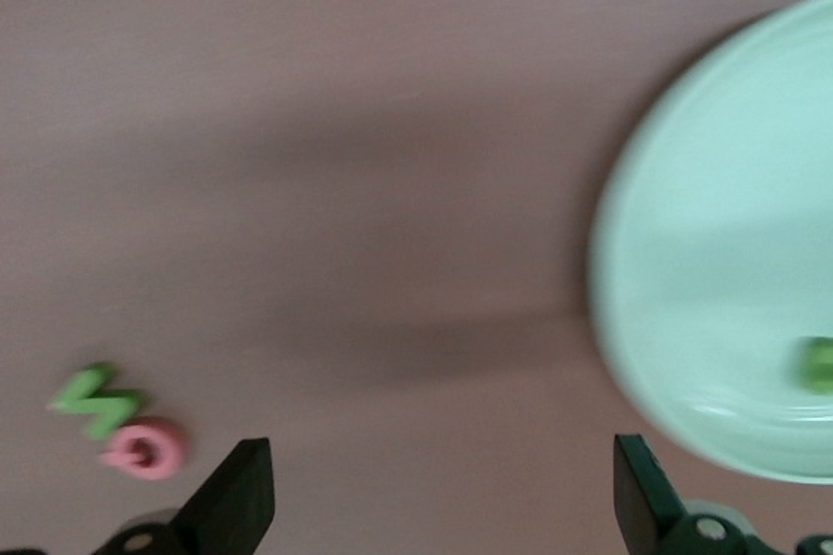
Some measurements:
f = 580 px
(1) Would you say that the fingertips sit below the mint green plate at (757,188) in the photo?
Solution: Yep.
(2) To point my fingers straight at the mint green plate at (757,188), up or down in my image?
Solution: up
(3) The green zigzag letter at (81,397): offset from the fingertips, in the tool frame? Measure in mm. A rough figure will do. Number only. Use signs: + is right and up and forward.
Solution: -180, -31, 109
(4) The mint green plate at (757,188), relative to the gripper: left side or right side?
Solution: right
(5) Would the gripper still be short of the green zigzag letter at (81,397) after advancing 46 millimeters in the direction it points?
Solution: Yep.
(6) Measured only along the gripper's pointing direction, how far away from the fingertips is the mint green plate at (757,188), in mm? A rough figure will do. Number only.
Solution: 73
